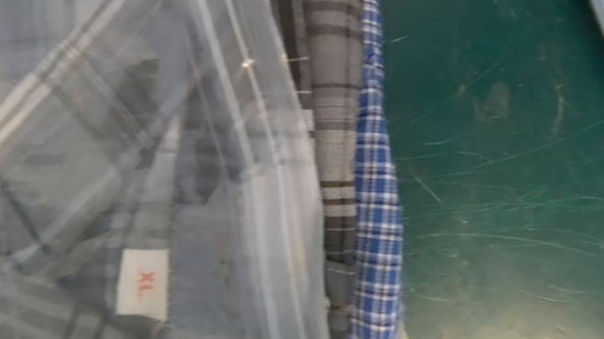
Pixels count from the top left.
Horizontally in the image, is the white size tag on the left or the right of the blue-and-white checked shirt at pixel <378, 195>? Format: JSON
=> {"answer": "left"}
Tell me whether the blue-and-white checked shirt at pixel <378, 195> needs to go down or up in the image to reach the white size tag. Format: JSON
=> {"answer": "down"}
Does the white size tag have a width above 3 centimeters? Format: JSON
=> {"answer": false}
